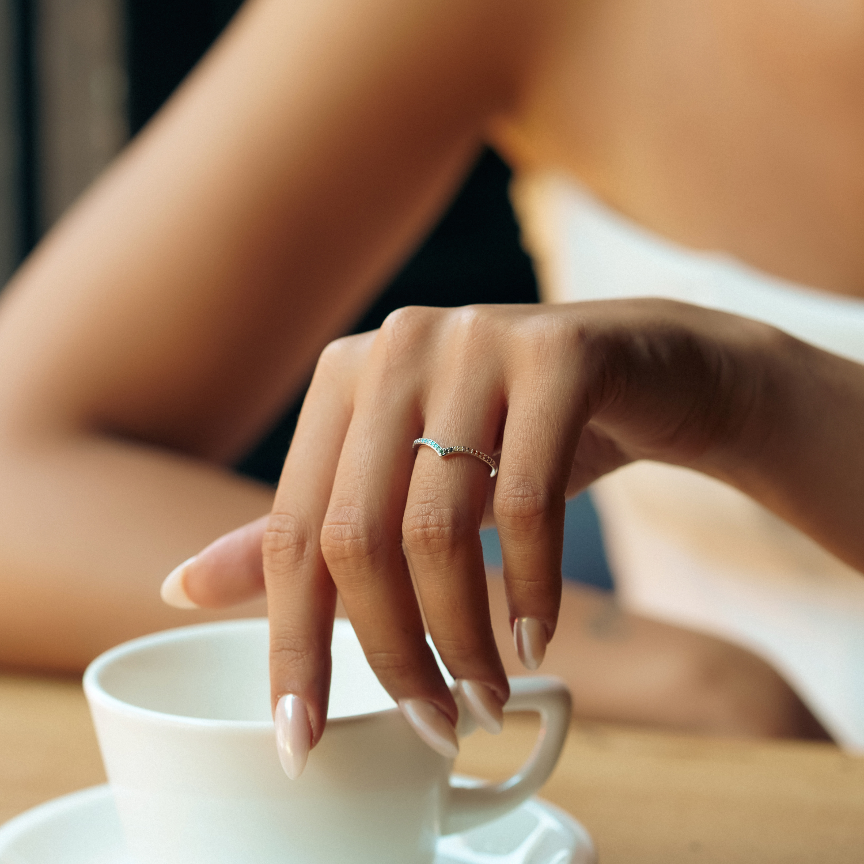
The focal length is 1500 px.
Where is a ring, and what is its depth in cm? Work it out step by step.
Location: (457, 450)
Endpoints: (415, 440), (497, 466)
Apparent size = sqrt((497 - 415)^2 + (466 - 440)^2) = 86 px
Actual size: about 1.8 cm
Depth = focal length * actual size / apparent size = 1500 * 1.8 / 86 = 31.4 cm
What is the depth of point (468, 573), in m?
0.310
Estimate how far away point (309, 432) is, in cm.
34.2
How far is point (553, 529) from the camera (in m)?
0.311
